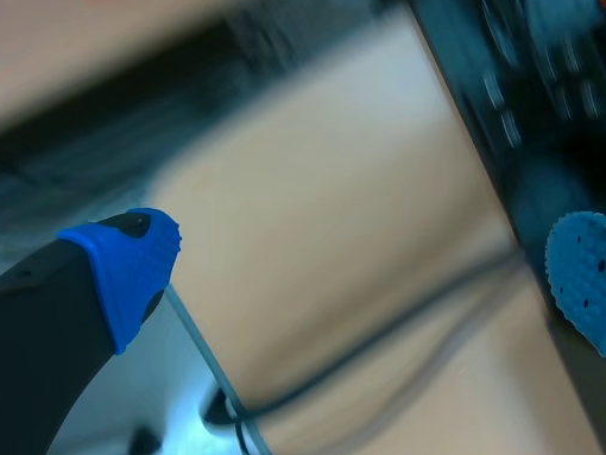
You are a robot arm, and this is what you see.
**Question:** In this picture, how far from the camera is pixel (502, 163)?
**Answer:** Somewhere near 0.331 meters.

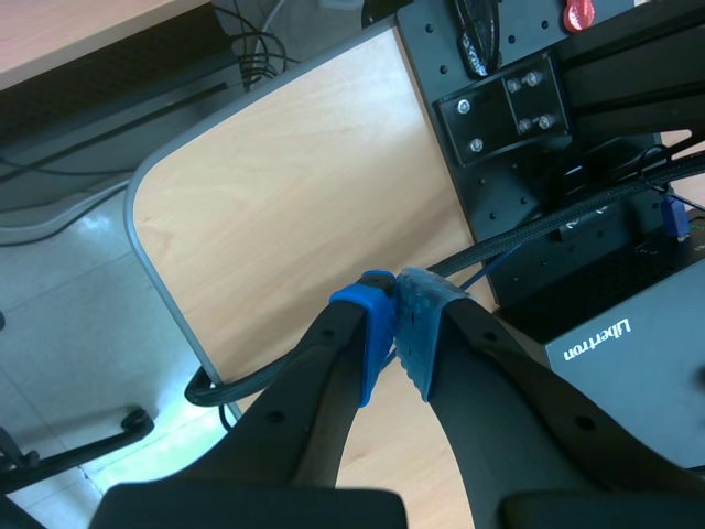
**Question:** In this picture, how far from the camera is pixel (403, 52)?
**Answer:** Somewhere near 0.323 meters.

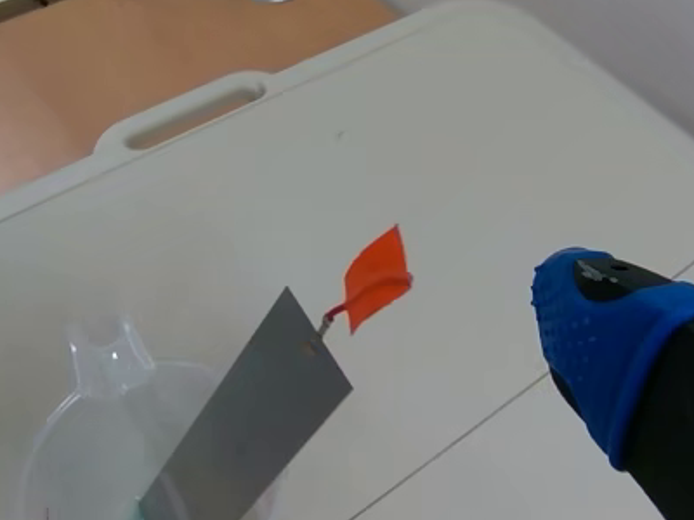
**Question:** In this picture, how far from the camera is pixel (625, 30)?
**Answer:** Somewhere near 0.623 meters.

